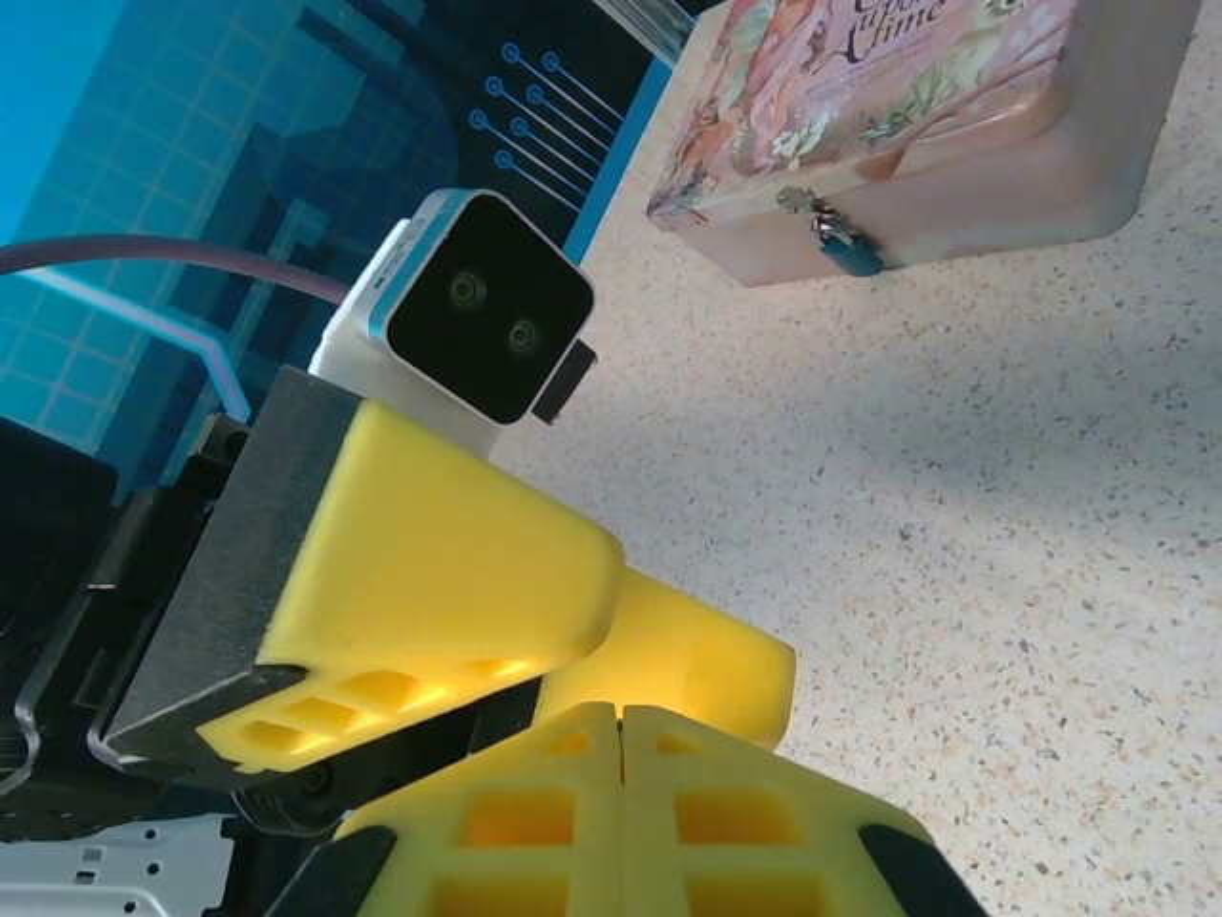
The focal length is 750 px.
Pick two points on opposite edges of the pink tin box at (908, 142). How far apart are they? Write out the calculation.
Real size ≈ 24.4 cm
Edge pixels: (680, 142), (1154, 142)
Size in the image = 1154 - 680 = 474 px
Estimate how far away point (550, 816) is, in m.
0.07
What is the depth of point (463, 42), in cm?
71.0
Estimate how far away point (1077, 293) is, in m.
0.32
